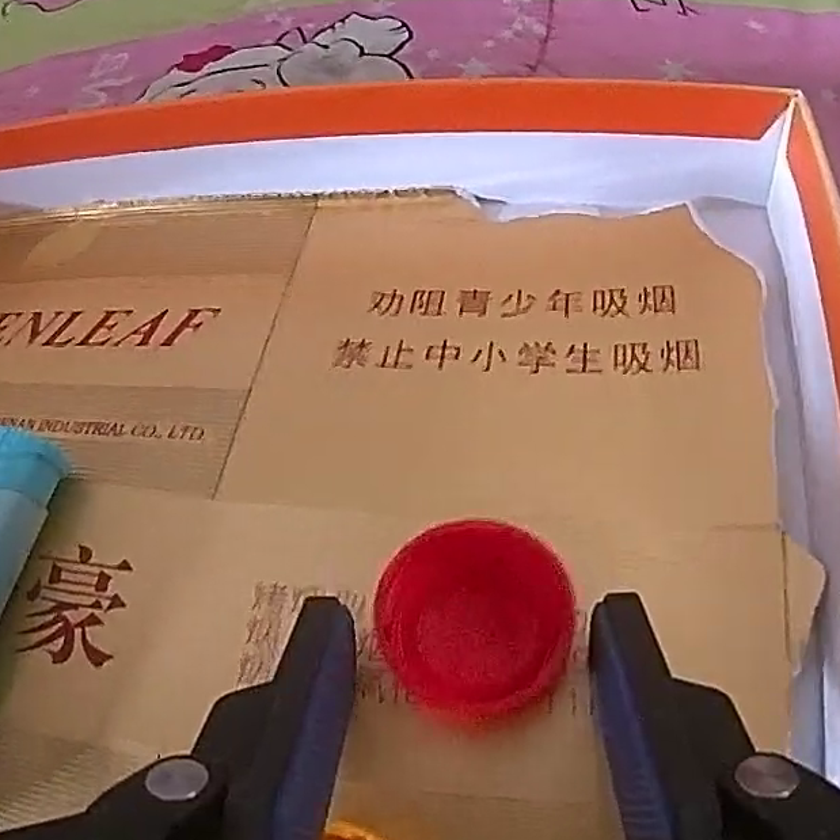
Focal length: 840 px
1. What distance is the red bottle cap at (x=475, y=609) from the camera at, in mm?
~126 millimetres
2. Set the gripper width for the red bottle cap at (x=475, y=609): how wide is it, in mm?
~30 millimetres
